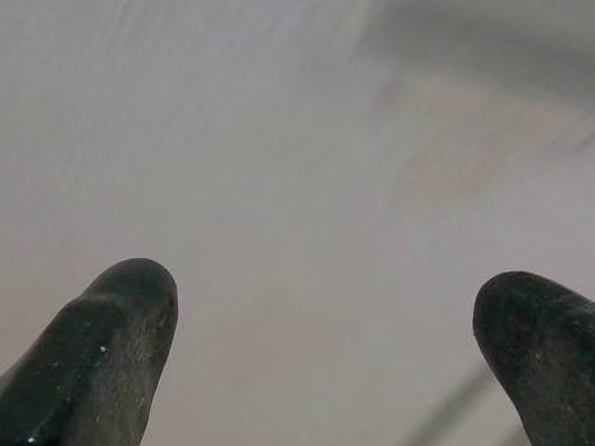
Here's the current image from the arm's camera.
Now determine: the point at <292, 32> or the point at <571, 390>, which is farther from the camera?
Answer: the point at <292, 32>
Say whether the point at <250, 128> is located less than 80 millimetres from the camera that shot this. (Y/N)
Answer: N
From where this photo was taken, how far away is the point at <51, 249>?
Answer: 154 millimetres
the depth at the point at <485, 77>?
Answer: 147 millimetres
Give the depth of the point at <135, 157> relative to the camera.
Answer: 144 millimetres
How much is the distance from the point at <349, 45> to the point at <571, 390>?
Answer: 100 millimetres
Quick check: how far is the point at <51, 249> from the point at <292, 32>?
Answer: 97 millimetres
